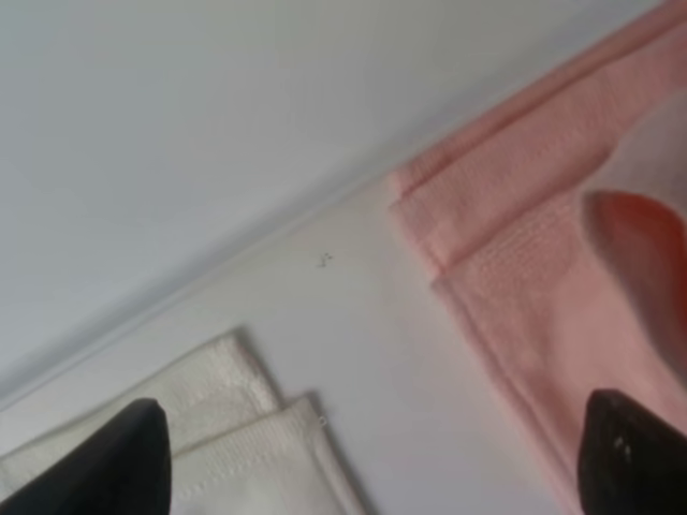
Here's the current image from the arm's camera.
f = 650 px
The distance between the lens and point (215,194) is 195 millimeters.
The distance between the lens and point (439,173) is 197 millimeters.
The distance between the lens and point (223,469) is 214 millimeters.
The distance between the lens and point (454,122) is 195 millimeters.
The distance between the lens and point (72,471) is 83 millimeters.
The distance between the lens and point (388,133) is 194 millimeters.
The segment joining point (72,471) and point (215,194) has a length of 120 millimeters.
